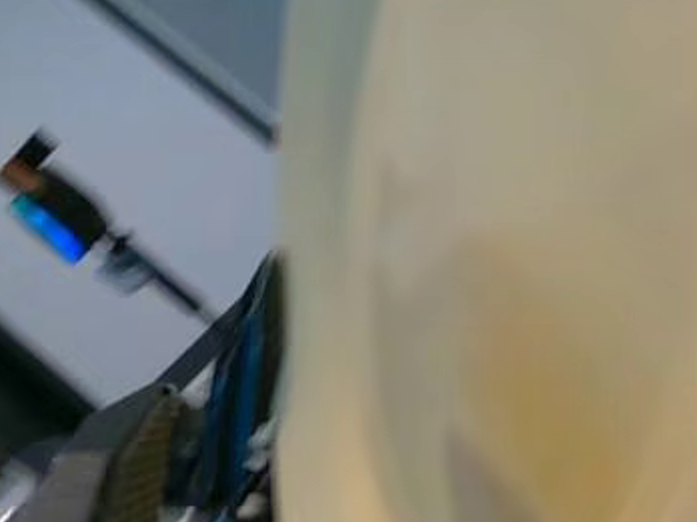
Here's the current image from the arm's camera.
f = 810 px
### Find the depth of pixel (557, 417).
Roughly 0.157m.

### How far from the camera would you say pixel (151, 399) is?
Roughly 0.101m.

### the depth at pixel (443, 477)?
Roughly 0.172m.

### i need the depth for pixel (603, 301)
Roughly 0.153m.

### In the actual world, pixel (557, 417) is how far from pixel (603, 301)?
Roughly 0.024m.

### Guess how far pixel (539, 249) is from the lens.
Roughly 0.166m.

